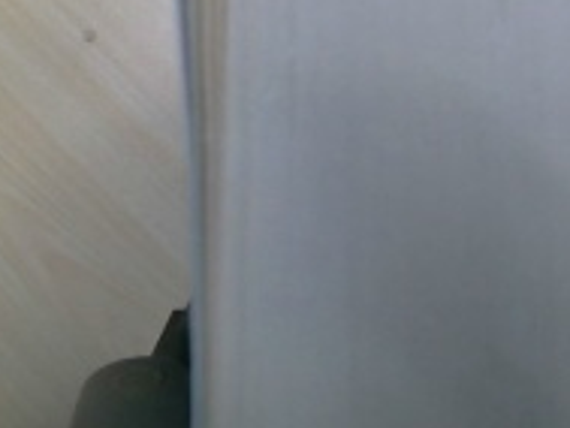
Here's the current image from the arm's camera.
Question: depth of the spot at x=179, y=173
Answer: 290 millimetres

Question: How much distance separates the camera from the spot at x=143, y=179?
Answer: 290 millimetres

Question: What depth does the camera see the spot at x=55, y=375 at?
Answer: 279 millimetres

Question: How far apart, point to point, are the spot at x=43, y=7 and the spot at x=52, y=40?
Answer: 17 millimetres

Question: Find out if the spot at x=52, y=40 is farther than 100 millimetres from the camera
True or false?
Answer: True

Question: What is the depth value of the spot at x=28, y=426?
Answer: 277 millimetres

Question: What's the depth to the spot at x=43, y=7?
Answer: 306 millimetres

